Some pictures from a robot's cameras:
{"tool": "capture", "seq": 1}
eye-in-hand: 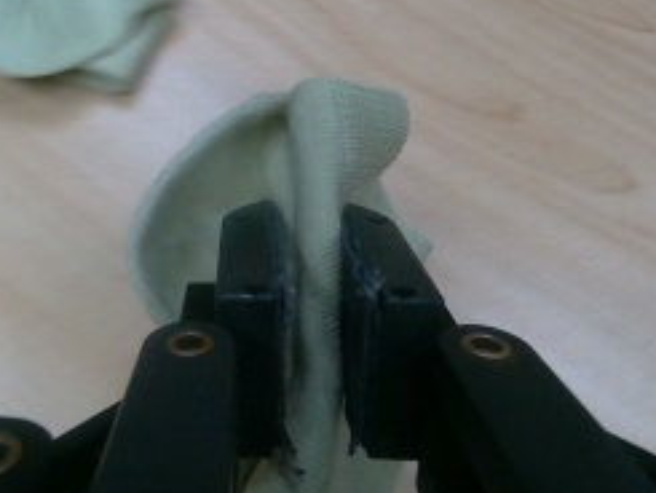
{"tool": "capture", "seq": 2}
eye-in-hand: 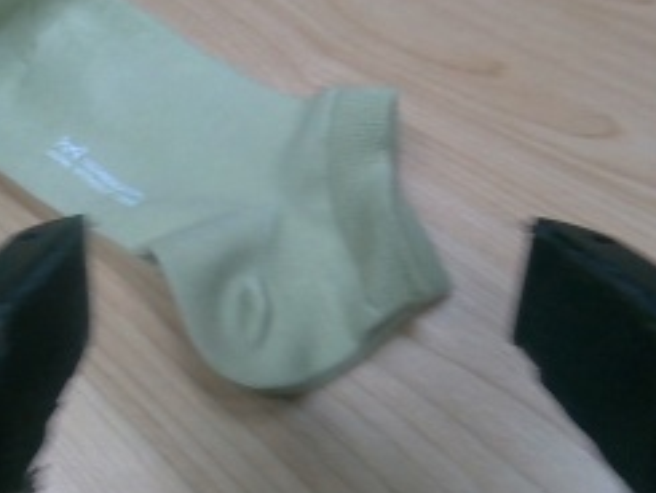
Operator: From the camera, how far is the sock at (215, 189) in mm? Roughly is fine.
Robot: 188
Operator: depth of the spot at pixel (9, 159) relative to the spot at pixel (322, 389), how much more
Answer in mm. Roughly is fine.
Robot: 30
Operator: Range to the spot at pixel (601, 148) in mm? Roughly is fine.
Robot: 200
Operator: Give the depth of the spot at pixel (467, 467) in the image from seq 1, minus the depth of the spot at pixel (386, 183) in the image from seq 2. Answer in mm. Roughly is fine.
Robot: -105
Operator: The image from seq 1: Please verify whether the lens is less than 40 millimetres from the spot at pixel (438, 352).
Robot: no
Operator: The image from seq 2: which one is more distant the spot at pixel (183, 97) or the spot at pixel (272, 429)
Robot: spot at pixel (183, 97)
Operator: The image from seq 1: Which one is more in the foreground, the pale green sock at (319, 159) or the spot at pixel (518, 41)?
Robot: pale green sock at (319, 159)
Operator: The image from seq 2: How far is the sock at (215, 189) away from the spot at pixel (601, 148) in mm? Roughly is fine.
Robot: 125
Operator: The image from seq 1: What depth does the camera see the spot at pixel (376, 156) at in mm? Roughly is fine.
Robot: 101
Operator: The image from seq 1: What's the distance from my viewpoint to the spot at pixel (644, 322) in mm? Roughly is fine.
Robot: 189
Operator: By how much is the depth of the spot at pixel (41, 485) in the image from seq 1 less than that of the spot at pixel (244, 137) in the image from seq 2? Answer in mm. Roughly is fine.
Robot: 145
